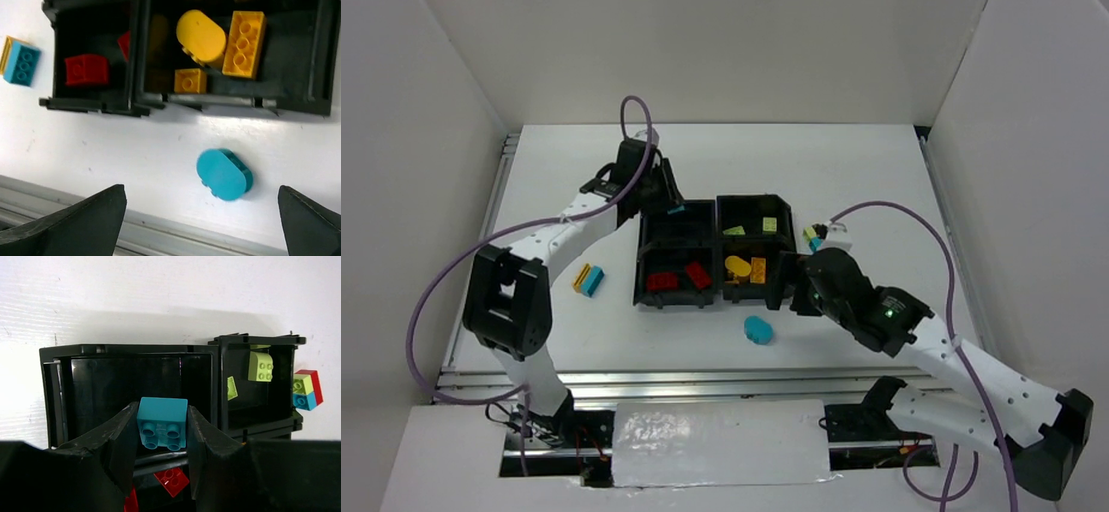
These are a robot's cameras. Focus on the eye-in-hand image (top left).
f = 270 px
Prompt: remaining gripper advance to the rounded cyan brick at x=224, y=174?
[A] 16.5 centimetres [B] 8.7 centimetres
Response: [B]

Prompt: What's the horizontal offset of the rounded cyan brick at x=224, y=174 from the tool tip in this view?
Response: right 1.9 centimetres

